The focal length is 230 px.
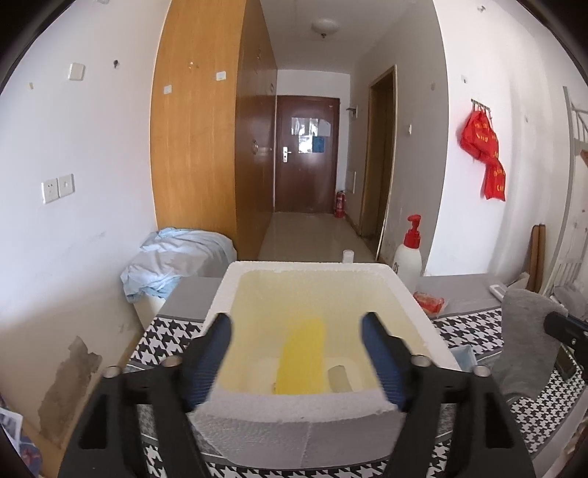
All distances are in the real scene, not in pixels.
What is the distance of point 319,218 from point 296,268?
339.6cm

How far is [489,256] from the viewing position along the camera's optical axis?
1339 mm

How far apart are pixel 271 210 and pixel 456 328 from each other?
10.849 feet

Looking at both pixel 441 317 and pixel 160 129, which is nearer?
pixel 441 317

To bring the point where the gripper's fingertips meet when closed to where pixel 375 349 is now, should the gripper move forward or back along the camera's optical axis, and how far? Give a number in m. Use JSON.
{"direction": "back", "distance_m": 0.041}

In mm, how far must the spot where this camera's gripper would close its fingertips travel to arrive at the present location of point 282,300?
113

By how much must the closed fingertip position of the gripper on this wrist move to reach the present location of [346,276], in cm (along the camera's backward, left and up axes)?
(-10.5, -5.4, 1.3)

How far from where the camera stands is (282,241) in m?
2.70

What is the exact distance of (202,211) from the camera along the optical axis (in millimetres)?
1315

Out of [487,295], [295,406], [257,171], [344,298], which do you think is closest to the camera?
[295,406]

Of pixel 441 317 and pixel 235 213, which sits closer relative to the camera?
pixel 441 317

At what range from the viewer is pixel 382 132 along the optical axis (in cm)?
226.6

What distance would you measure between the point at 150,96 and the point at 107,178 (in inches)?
25.57

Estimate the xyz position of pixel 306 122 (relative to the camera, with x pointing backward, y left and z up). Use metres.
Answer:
(-3.221, -0.177, 2.166)

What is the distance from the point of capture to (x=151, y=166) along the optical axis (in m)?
1.17

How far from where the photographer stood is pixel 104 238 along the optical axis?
0.82 m

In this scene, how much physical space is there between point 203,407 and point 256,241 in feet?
7.01

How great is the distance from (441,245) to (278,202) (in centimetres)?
292.1

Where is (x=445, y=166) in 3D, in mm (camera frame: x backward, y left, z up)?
(-1082, -912, 549)

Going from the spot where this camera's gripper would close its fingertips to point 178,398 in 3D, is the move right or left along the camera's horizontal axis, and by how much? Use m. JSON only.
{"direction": "left", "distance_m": 0.037}

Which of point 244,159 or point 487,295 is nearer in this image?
point 487,295

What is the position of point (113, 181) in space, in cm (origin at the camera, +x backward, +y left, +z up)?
(-83.6, 93.9, 38.6)

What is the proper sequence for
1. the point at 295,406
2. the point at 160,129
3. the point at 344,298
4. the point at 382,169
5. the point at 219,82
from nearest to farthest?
the point at 295,406
the point at 344,298
the point at 219,82
the point at 160,129
the point at 382,169

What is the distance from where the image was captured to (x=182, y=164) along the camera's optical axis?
3.867 feet

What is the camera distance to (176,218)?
1.33 m

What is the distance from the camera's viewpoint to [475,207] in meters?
1.18

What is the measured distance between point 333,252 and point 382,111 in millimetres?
1811
